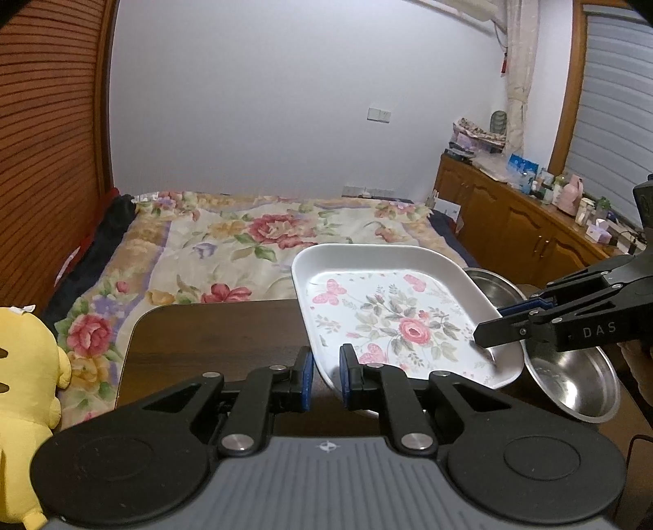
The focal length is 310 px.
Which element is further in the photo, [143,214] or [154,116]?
[154,116]

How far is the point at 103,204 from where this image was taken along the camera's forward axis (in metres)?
0.880

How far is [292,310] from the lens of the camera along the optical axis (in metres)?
0.371

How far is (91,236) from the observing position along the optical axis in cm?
78.4

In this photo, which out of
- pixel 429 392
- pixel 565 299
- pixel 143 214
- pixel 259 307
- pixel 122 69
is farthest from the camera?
pixel 122 69

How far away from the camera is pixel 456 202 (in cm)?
203.8

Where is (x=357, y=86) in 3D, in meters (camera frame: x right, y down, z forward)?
(0.189, -1.333, 1.732)

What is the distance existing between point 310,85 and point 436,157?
3.690 ft

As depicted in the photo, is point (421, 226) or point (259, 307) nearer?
point (259, 307)

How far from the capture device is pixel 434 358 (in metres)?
0.187

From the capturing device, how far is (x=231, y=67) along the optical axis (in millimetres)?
1474

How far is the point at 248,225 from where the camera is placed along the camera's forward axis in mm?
1120

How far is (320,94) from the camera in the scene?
5.651 ft

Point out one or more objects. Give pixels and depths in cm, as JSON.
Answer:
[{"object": "dark wooden counter", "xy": [212, 338], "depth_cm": 31.5}]

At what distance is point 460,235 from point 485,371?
206.1cm

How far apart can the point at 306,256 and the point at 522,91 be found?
2.342 meters

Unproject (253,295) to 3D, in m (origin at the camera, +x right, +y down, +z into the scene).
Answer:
(-0.203, 0.030, 0.802)

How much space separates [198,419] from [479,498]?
0.065 metres
